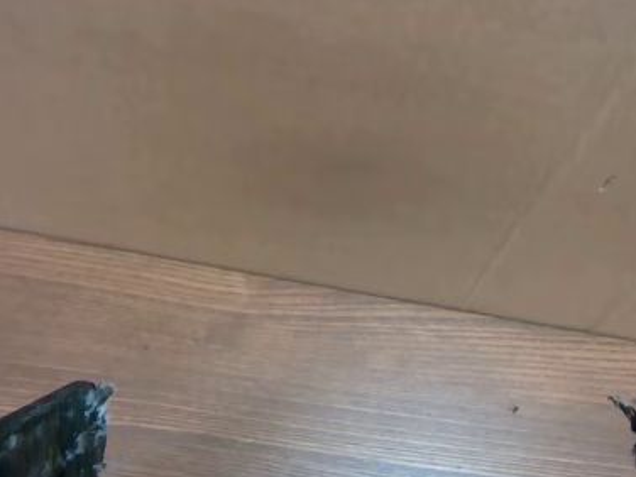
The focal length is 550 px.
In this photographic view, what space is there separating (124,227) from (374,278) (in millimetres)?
253

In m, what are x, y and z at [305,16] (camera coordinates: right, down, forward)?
(-0.007, -0.132, 0.325)

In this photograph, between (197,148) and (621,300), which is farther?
(621,300)

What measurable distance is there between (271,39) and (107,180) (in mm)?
236

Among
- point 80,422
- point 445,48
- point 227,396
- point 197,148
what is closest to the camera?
point 80,422

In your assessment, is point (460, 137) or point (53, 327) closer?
point (460, 137)

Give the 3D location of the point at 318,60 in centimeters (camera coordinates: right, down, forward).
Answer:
(0.1, -11.4, 35.1)

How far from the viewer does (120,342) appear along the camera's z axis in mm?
551

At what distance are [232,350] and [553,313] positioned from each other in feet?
1.088

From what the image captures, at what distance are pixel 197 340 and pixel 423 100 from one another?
0.331 m

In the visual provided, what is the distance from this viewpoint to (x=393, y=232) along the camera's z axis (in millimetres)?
491

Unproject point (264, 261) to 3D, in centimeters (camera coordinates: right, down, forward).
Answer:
(-5.2, 2.3, 57.2)

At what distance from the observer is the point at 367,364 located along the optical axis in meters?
0.549

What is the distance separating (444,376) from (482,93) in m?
0.309

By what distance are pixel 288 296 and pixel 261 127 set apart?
0.732ft

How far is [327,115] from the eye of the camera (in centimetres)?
38.9

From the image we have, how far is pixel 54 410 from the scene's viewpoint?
8.8cm

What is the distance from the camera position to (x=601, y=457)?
51.0cm

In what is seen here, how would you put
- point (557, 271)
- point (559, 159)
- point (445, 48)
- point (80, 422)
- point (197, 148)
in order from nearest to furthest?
point (80, 422), point (445, 48), point (559, 159), point (197, 148), point (557, 271)

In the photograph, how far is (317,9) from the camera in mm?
320

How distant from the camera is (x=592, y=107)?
0.335 m

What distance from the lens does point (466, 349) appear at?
1.846 feet
